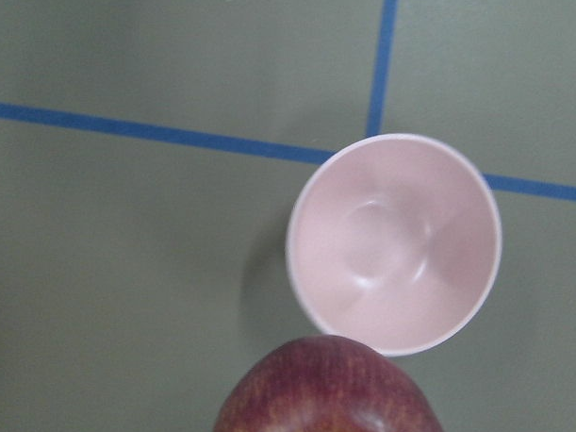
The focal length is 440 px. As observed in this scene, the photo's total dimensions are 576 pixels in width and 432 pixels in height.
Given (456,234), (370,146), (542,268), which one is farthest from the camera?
(542,268)

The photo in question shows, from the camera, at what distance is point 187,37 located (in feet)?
0.974

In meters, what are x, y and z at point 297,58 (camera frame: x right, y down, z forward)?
(0.006, -0.108, 0.299)

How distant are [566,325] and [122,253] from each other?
1.015ft

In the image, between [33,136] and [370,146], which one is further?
[33,136]

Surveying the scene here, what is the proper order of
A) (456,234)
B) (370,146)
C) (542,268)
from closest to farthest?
(370,146), (456,234), (542,268)

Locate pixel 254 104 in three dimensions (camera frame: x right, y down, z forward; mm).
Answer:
(-23, -76, 298)

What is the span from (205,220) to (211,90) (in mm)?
88

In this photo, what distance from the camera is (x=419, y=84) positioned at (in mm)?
302

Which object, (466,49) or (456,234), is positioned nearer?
(456,234)

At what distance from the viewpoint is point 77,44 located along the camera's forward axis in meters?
0.294

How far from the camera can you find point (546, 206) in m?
0.304

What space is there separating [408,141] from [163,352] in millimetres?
208

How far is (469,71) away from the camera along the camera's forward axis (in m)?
0.303

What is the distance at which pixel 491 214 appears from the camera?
263 millimetres

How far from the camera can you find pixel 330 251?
29.1 cm

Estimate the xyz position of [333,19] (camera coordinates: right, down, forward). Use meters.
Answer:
(0.031, -0.135, 0.301)

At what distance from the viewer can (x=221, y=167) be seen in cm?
29.6

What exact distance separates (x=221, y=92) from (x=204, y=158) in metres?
0.046

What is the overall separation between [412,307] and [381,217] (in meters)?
0.062

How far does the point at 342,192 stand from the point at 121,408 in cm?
20.6

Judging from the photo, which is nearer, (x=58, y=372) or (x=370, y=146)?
(x=370, y=146)

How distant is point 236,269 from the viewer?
11.63 inches
